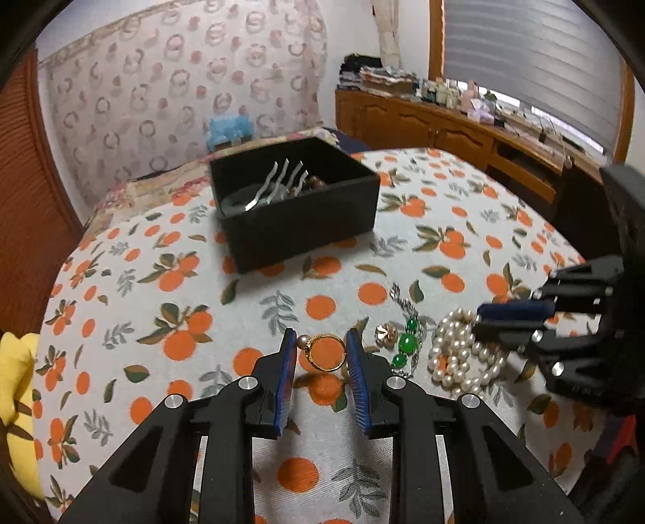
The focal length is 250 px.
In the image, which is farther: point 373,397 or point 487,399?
point 487,399

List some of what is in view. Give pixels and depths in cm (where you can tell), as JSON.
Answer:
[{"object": "silver hair comb", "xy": [278, 181], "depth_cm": 25.4}, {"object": "pearl necklace", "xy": [460, 355]}, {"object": "green-stone bracelet", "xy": [407, 343]}, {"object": "black open box", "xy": [298, 218], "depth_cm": 17.7}, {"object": "wooden cabinet", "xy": [444, 129], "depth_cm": 112.7}]

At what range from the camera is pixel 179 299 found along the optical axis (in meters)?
0.175

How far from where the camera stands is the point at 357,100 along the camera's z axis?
1.654m

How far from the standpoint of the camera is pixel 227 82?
1391 millimetres

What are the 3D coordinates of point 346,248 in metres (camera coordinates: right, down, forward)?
(0.021, -0.022, 0.210)

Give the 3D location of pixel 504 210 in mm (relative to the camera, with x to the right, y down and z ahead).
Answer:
(251, -88, 266)

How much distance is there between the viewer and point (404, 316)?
16.5 cm

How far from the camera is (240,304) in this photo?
17.2 cm

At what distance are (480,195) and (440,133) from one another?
1.220 metres

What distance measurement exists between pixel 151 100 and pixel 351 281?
206.7 cm

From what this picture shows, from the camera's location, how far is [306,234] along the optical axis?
19.3 centimetres

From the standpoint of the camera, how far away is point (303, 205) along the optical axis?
0.564 ft

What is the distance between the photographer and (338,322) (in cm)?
16.3

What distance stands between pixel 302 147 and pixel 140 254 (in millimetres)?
218

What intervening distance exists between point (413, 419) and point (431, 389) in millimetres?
83

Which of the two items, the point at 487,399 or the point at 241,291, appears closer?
the point at 487,399
